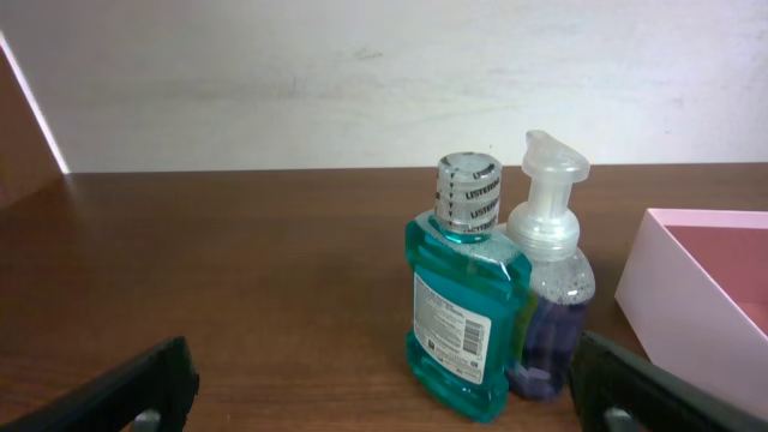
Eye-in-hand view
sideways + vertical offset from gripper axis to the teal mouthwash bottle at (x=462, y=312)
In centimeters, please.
4.3 centimetres right, 6.8 centimetres down

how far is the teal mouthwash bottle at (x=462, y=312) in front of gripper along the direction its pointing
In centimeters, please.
Roughly 9.7 centimetres

